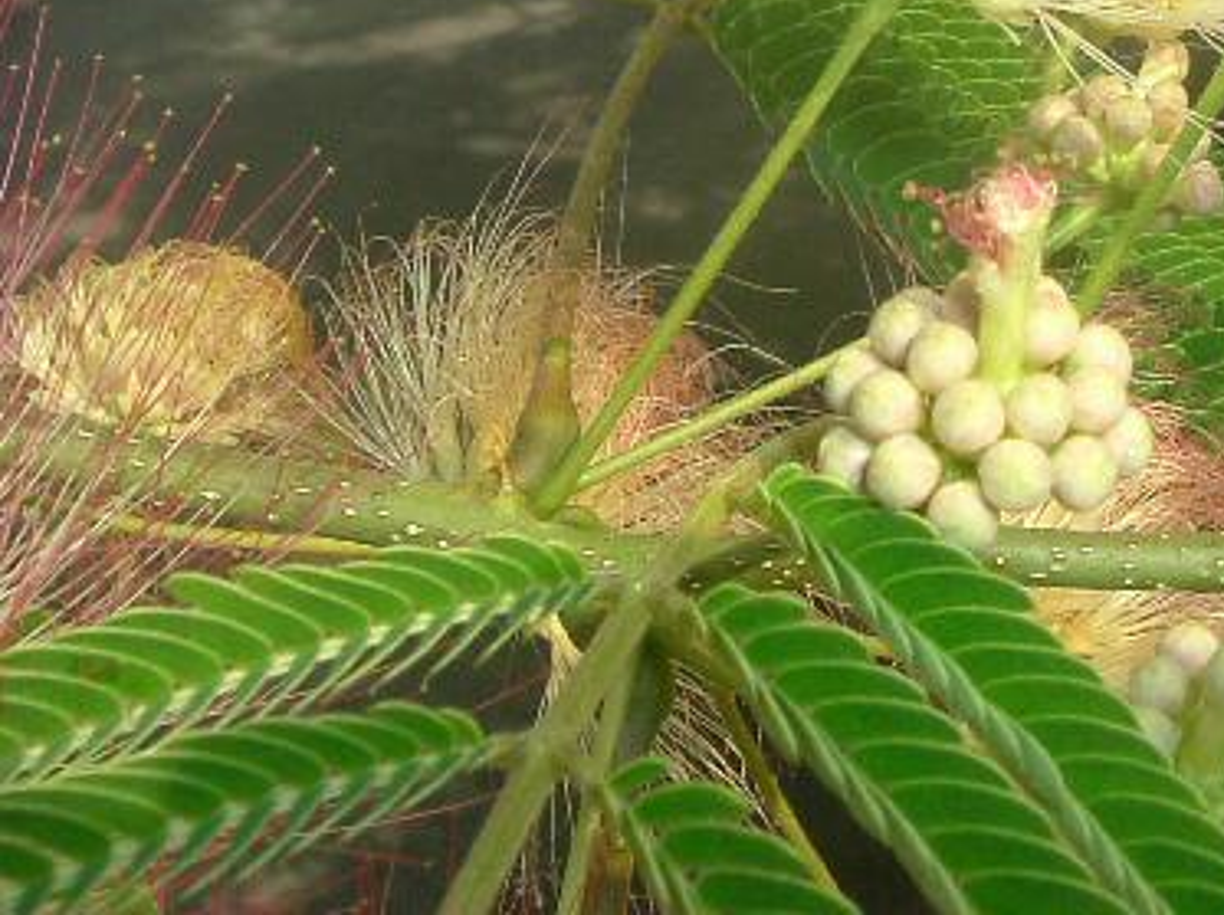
Jaw opening for the cluster of buds at branch tip located at (986, 385)?
Answer:
16 mm
